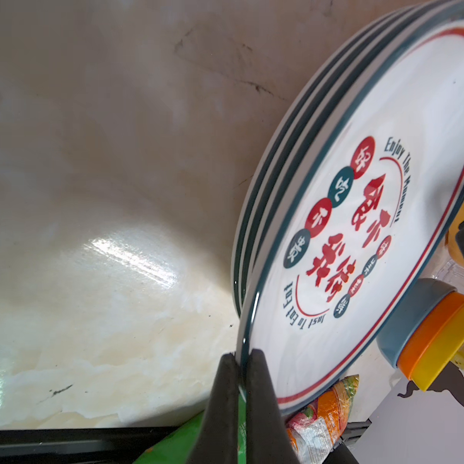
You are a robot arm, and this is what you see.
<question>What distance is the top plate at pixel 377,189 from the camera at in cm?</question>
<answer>Approx. 14.2 centimeters.</answer>
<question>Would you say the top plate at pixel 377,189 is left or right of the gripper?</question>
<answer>Right.</answer>
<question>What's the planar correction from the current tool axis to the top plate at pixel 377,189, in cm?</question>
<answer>Right by 7.8 centimeters; up by 3.9 centimeters.</answer>
